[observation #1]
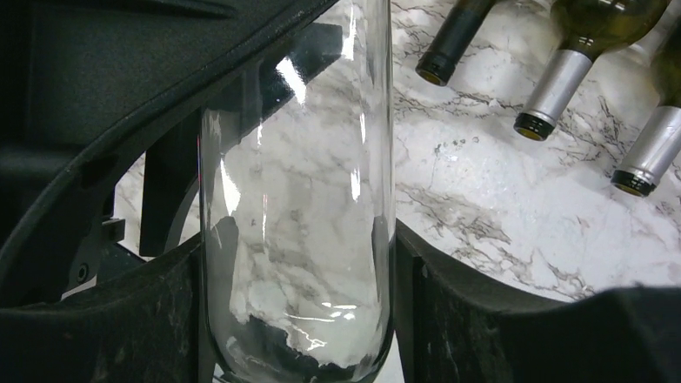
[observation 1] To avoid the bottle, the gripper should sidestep left.
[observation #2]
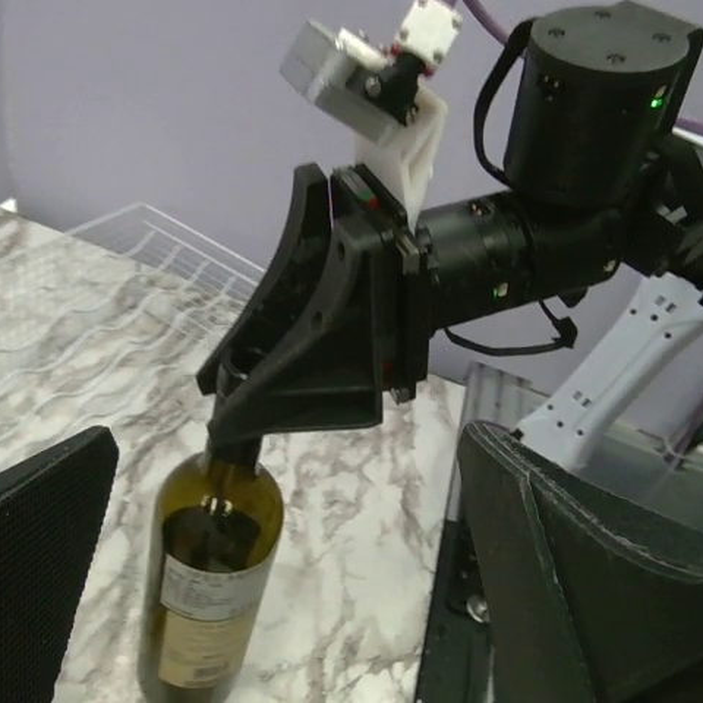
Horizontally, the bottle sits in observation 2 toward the left.
